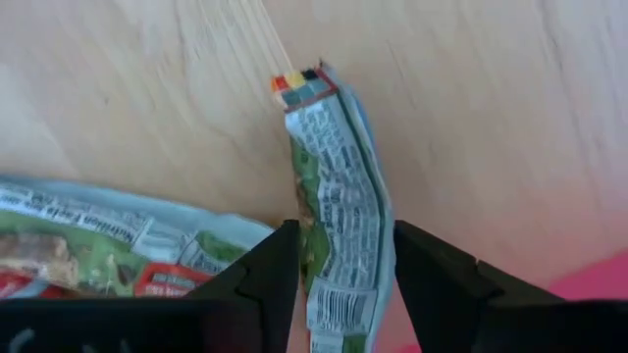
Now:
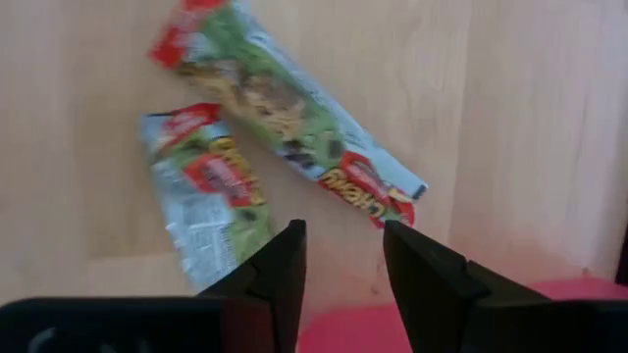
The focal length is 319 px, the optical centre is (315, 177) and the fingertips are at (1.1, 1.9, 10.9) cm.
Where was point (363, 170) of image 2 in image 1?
[163, 285]
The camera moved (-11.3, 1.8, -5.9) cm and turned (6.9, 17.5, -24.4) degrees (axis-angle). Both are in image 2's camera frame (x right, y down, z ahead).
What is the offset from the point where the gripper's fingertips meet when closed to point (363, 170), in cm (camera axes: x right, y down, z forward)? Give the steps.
Same point in image 1: (163, 285)
Lens distortion: small
With the camera's turn undone = (163, 285) rotated by (-6.9, -17.5, 24.4) degrees = (-46, 242)
Parallax in x = -46 - 363 = -409 px
Pixels from centre = -46 - 315 = -361 px
Depth = (focal length · move right - pixels from centre · move ahead) / parallax = (319 · (-11.3) - (-361) · (-5.9)) / (-409) = (-3604.7 - 2129.9) / (-409) = -5734.6 / (-409) = 14.0 cm
Right of the camera = (x - centre x) · depth / focal length = (363 - 315) · 14.0 / 319 = 2.1 cm
Down from the camera = (y - centre y) · depth / focal length = (170 - 177) · 14.0 / 319 = -0.3 cm
From the fingertips = (right, down, depth) - fingertips = (2.1, -0.3, 14.0) - (1.1, 1.9, 10.9) = (1.0, -2.2, 3.1) cm
Between the fingers? no
